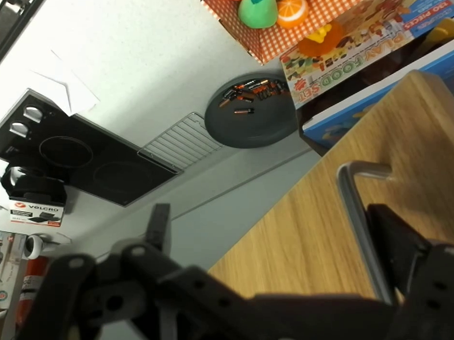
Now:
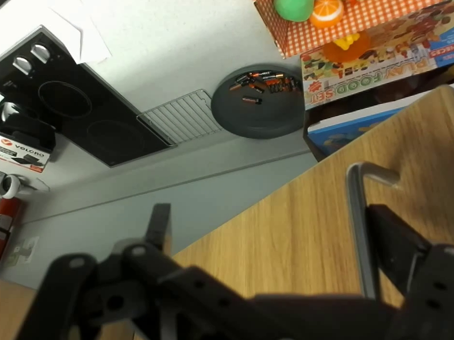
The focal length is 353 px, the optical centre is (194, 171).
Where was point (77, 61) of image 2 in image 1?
[68, 114]
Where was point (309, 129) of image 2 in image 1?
[304, 127]
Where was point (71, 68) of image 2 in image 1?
[65, 121]
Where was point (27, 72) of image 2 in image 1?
[24, 134]
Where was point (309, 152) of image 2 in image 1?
[311, 150]
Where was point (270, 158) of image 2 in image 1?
[276, 164]
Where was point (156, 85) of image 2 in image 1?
[149, 118]
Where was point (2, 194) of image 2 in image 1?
[27, 256]
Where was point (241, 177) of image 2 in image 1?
[252, 188]
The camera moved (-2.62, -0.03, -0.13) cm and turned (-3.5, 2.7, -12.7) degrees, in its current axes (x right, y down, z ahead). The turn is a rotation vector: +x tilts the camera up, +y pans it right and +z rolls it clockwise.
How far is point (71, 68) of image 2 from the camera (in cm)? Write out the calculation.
Match in image 1: (65, 121)
Lens distortion: small
With the camera's turn undone = (65, 121) rotated by (3.5, -2.7, 12.7) degrees = (61, 68)
Parallax in x = 61 − 71 = -10 px
Pixels from centre = 61 − 194 = -133 px
Depth = (focal length × move right − pixels from centre × move ahead) ÷ parallax = (353 × (-2.62) − (-133) × (-0.13)) ÷ (-10) = (-924.86 − 17.29) ÷ (-10) = -942.15 ÷ (-10) = 94.2 cm
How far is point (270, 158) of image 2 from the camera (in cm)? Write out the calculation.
Match in image 1: (276, 164)
Lens distortion: small
With the camera's turn undone = (276, 164) rotated by (3.5, -2.7, 12.7) degrees = (261, 159)
Parallax in x = 261 − 270 = -9 px, too small to triangulate
Estimated depth ≈ 99.9 cm
